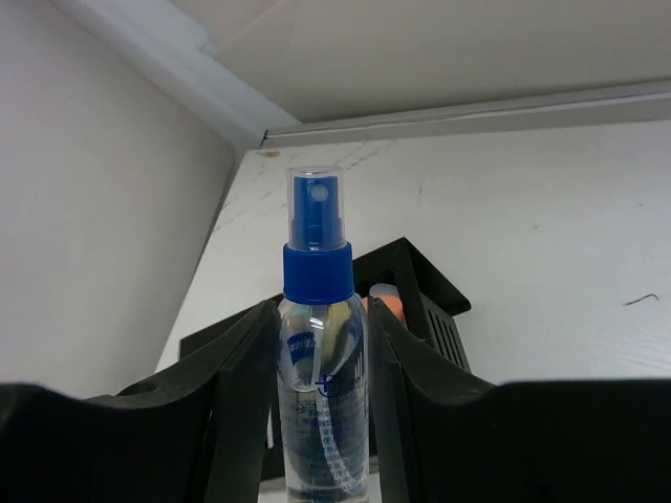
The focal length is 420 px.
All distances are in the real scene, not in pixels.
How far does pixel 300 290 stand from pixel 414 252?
0.415ft

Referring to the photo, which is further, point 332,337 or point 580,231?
point 580,231

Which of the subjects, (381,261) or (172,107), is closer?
(381,261)

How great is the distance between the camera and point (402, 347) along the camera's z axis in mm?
97

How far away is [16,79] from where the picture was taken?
442mm

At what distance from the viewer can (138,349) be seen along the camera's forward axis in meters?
0.560

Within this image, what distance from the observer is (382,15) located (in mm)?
367

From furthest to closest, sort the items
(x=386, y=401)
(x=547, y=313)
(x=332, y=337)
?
(x=547, y=313) > (x=332, y=337) > (x=386, y=401)

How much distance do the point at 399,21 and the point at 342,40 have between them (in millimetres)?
72

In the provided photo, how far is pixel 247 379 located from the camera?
9.5 cm

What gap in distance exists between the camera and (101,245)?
51.8 cm

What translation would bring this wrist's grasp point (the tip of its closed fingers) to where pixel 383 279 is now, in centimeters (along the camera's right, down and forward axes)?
(3.1, -0.6, 8.4)

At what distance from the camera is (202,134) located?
638 millimetres

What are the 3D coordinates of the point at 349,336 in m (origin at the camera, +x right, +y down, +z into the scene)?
(0.004, 0.026, 0.132)

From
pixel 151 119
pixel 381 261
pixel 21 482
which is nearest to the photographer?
pixel 21 482

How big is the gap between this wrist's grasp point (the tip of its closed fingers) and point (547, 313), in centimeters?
21.8

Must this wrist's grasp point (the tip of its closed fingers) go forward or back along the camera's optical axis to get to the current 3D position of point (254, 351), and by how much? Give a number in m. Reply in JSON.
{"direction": "back", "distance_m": 0.047}

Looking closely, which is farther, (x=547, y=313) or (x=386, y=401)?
(x=547, y=313)

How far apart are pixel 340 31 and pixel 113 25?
315 mm

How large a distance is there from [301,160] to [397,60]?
167mm

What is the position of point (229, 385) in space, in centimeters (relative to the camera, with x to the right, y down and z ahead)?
(-2.1, 2.5, 7.9)

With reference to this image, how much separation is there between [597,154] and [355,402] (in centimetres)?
30.0

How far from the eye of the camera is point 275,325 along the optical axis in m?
0.130

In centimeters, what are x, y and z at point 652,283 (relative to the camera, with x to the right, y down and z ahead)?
(20.8, 1.9, 27.1)

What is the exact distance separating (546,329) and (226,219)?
1.340 ft

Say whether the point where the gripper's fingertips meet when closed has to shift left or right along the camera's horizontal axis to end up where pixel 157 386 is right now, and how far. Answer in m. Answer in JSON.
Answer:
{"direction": "left", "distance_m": 0.028}

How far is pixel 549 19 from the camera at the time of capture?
0.314 m
